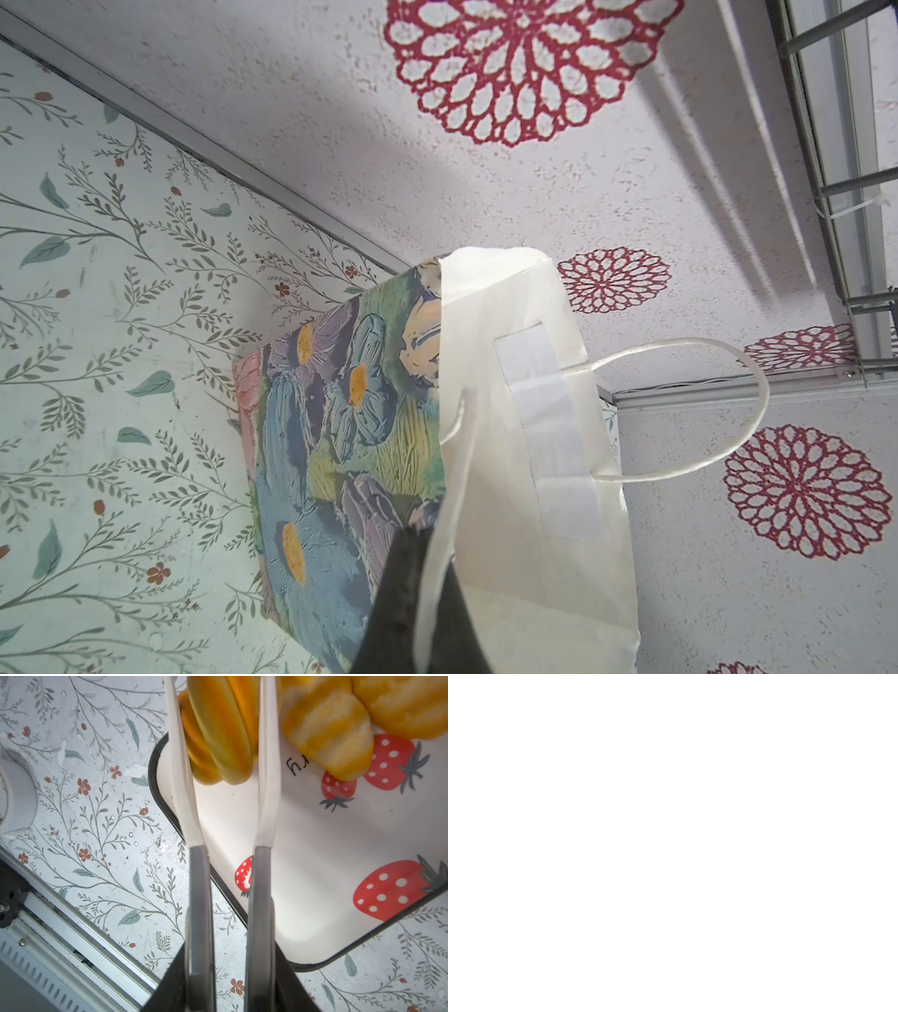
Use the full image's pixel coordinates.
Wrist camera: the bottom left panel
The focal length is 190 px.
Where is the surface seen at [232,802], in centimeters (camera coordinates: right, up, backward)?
(1.0, 4.1, -19.7)

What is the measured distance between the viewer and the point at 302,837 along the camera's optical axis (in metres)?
0.19

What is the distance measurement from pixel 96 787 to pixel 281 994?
26.3 cm

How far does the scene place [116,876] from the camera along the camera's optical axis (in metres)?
0.24

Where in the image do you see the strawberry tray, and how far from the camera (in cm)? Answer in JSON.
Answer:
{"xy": [342, 850], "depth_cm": 18.3}

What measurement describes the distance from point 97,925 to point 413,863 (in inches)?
14.19

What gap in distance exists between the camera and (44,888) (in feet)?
0.85

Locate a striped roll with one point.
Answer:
(219,734)

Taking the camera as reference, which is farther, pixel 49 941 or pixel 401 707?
pixel 49 941

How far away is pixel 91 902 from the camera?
0.25m

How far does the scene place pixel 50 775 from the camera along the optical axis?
0.24 meters

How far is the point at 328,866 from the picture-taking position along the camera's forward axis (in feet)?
0.61

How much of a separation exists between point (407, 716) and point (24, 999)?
541 mm

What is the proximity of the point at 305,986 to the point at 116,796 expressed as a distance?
0.30m

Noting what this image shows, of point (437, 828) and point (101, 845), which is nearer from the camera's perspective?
point (437, 828)

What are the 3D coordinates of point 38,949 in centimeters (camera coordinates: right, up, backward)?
(-25.3, -13.4, -26.7)

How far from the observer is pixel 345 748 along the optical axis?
146 mm

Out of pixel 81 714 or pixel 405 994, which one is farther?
pixel 81 714

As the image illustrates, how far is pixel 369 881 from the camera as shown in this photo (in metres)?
0.18
